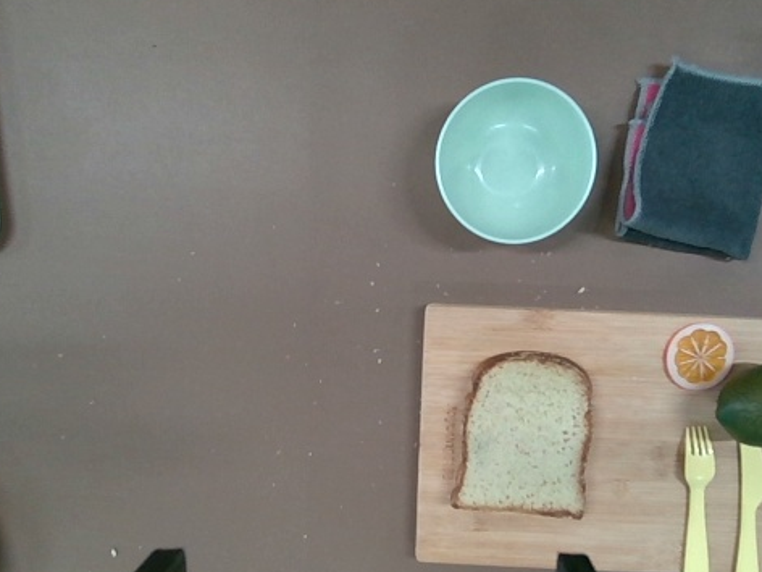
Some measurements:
Would a gripper nudging the green bowl seen at (517, 151) straight to the image's vertical midline push it right or left?
a. left b. right
Answer: a
Which side of the image, left or right, is nearer to the green bowl seen at (517, 151)?
a. left b. right
Answer: b
